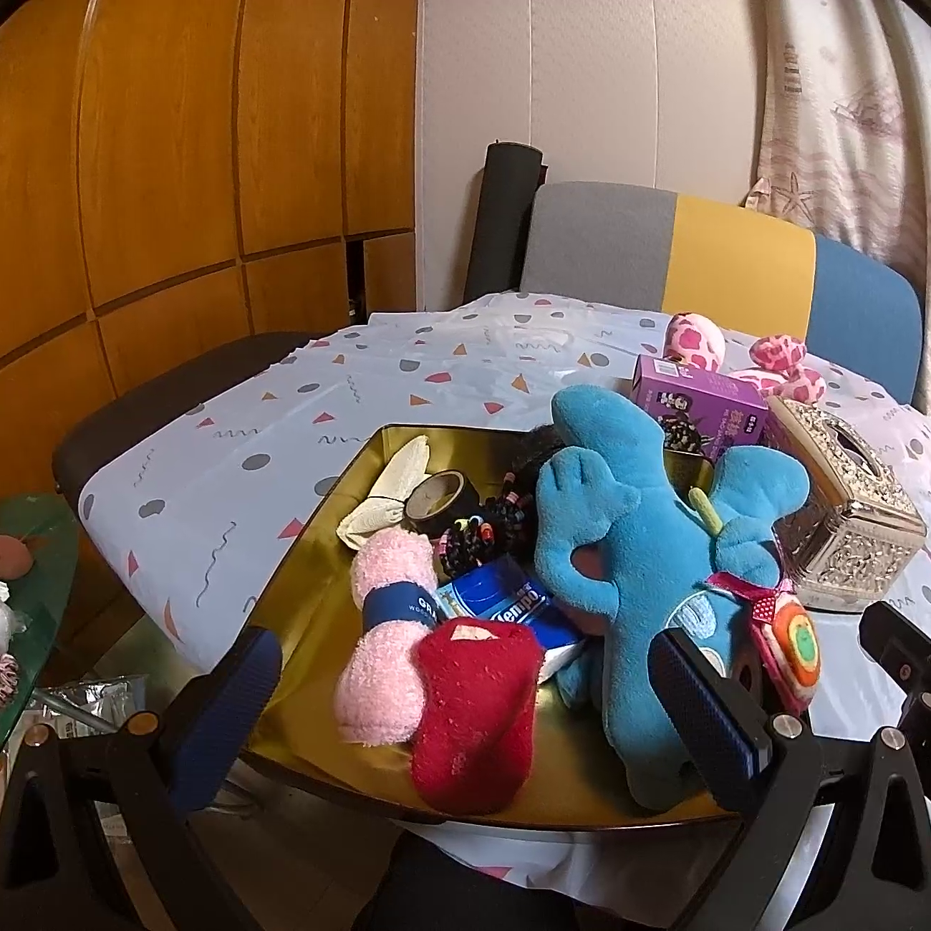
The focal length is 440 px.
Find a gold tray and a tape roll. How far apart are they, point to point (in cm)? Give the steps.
Gold tray: pixel (576, 787), depth: about 17.5 cm
Tape roll: pixel (441, 499), depth: about 28.2 cm
Gap across the image: about 15.5 cm
Depth gap = 28.2 - 17.5 = 10.7 cm
Total distance = sqrt(gap across the image^2 + depth gap^2) = sqrt(15.5^2 + 10.7^2) = 18.8 cm
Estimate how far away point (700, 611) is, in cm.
16.3
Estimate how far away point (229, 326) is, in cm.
83.3
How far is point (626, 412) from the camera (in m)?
0.21
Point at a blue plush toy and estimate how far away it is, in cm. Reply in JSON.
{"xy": [604, 489], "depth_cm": 18.8}
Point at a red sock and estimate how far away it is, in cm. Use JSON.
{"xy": [473, 738], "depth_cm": 16.2}
